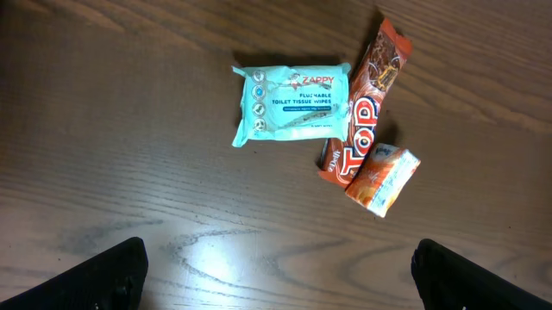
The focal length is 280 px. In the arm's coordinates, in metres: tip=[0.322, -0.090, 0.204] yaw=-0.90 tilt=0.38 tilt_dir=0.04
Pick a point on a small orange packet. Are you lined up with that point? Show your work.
Small orange packet: at (388, 169)
Where the gripper would land: (231, 158)
Error right in the picture ≈ 0.154 m
Error up in the picture ≈ -0.007 m
Picture right, in the arm's axes = (cos(yaw), sin(yaw)) = (cos(-0.90), sin(-0.90)) = (0.622, -0.783)
Picture up, in the arm's axes = (-sin(yaw), cos(yaw)) = (0.783, 0.622)
Move = error right × picture right + error up × picture up = 0.154 × (0.622, -0.783) + (-0.007) × (0.783, 0.622) = (0.090, -0.125) m
Goal = tip + move = (0.322, -0.090) + (0.090, -0.125) = (0.412, -0.215) m
Length of the move = √(0.090² + (-0.125)²) = 0.154 m
Lined up (within 0.02 m)? 0.154 ≥ 0.02, so no
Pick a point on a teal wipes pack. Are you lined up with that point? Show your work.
Teal wipes pack: at (296, 96)
Where the gripper would land: (231, 158)
Error right in the picture ≈ 0.061 m
Error up in the picture ≈ 0.065 m
Picture right, in the arm's axes = (cos(yaw), sin(yaw)) = (cos(-0.90), sin(-0.90)) = (0.622, -0.783)
Picture up, in the arm's axes = (-sin(yaw), cos(yaw)) = (0.783, 0.622)
Move = error right × picture right + error up × picture up = 0.061 × (0.622, -0.783) + 0.065 × (0.783, 0.622) = (0.089, -0.007) m
Goal = tip + move = (0.322, -0.090) + (0.089, -0.007) = (0.411, -0.097) m
Length of the move = √(0.089² + (-0.007)²) = 0.089 m
Lined up (within 0.02 m)? 0.089 ≥ 0.02, so no
